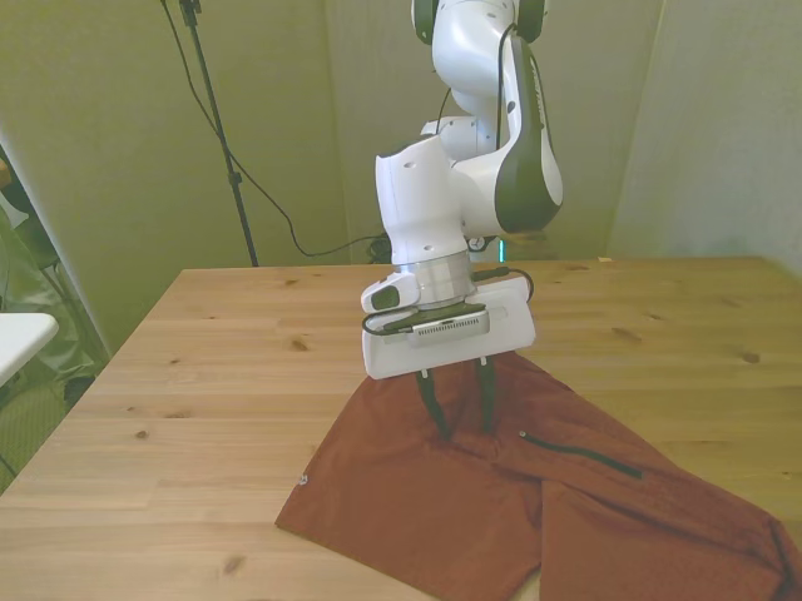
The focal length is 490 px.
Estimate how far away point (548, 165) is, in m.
0.527
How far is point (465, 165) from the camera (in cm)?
57.0
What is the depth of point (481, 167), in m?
0.550
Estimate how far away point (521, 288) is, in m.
0.561
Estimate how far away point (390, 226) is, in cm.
52.6
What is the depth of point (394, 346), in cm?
55.9
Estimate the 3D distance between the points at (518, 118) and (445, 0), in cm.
22.4
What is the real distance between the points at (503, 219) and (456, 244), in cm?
6.5
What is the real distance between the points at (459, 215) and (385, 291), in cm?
11.5
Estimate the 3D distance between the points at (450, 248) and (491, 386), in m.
0.176
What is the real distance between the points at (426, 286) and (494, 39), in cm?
32.6
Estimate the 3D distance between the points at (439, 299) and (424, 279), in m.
0.027
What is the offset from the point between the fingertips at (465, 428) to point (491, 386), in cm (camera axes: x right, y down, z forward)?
2.8, -5.6, -2.2
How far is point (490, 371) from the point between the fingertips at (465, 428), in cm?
8.3
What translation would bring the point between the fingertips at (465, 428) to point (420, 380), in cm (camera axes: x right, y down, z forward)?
-5.6, -6.4, -2.4
